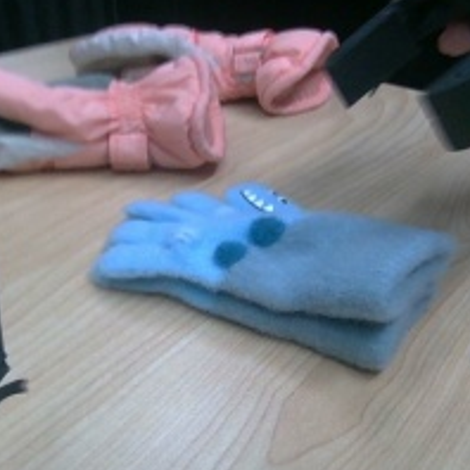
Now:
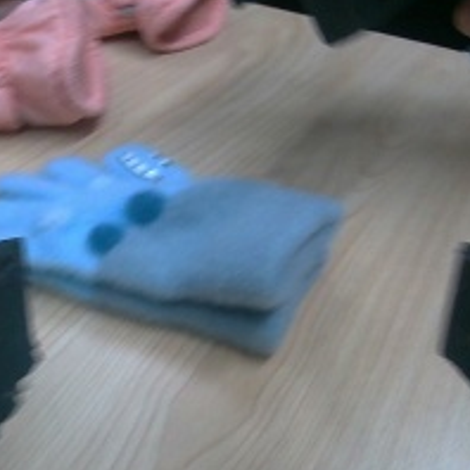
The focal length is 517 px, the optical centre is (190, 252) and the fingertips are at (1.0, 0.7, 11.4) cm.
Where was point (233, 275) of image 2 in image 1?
[349, 287]
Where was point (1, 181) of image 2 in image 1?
[136, 205]
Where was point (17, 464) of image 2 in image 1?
[140, 438]
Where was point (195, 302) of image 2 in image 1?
[311, 313]
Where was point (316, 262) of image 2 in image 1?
[427, 292]
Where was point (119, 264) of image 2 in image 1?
[242, 276]
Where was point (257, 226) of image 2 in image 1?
[371, 249]
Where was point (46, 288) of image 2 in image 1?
[172, 296]
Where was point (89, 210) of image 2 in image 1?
[214, 230]
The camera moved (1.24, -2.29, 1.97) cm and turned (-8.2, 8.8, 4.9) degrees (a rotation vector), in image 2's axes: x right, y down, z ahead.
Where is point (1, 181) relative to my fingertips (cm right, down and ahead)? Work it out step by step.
In image 1: (136, 205)
Lens distortion: small
With the camera's turn undone = (136, 205) rotated by (8.2, -8.8, -4.9) degrees = (44, 135)
Shift in y = 135 - 181 = -46 px
Pixels from centre = 135 - 252 = -117 px
Depth = (focal length * move down - pixels from centre * move ahead) / shift = (517 * (-2.29) - (-117) * 1.97) / (-46) = (-1183.93 - (-230.49)) / (-46) = -953.44 / (-46) = 20.7 cm
Right of the camera = (x - centre x) * depth / focal length = (1 - 190) * 20.7 / 517 = -7.6 cm
Down from the camera = (y - centre y) * depth / focal length = (181 - 252) * 20.7 / 517 = -2.8 cm
From the fingertips = (right, down, depth) - fingertips = (-7.6, -2.8, 20.7) - (1.0, 0.7, 11.4) = (-8.6, -3.5, 9.3) cm
Between the fingers? no
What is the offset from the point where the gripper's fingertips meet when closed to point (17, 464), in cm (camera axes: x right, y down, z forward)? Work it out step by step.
In image 1: (140, 438)
Lens distortion: small
With the camera's turn undone = (140, 438) rotated by (8.2, -8.8, -4.9) degrees = (75, 368)
Shift in y = 368 - 464 = -96 px
Pixels from centre = 368 - 252 = 116 px
Depth = (focal length * move down - pixels from centre * move ahead) / shift = (517 * (-2.29) - 116 * 1.97) / (-96) = (-1183.93 - 228.52) / (-96) = -1412.45 / (-96) = 14.7 cm
Right of the camera = (x - centre x) * depth / focal length = (17 - 190) * 14.7 / 517 = -4.9 cm
Down from the camera = (y - centre y) * depth / focal length = (464 - 252) * 14.7 / 517 = 6.0 cm
From the fingertips = (right, down, depth) - fingertips = (-4.9, 6.0, 14.7) - (1.0, 0.7, 11.4) = (-5.9, 5.3, 3.3) cm
Between the fingers? no
